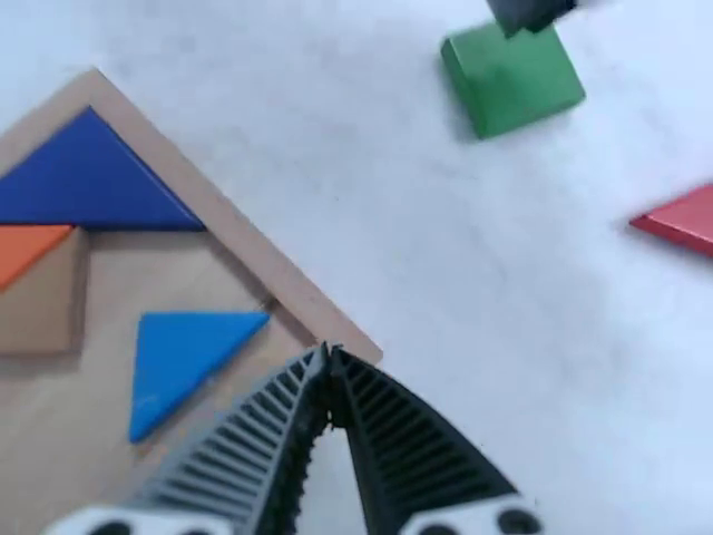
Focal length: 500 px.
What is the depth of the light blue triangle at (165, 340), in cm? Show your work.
Physical size: about 2.4 cm
Edges: (142, 315), (202, 381)
Size in the image = sqrt((202 - 142)^2 + (381 - 315)^2) = 89 px
Distance = focal length * physical size / size in the image = 500 * 2.4 / 89 = 13.5 cm
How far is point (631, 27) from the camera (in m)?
0.18
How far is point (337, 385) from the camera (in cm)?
11.3
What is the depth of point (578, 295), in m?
0.16
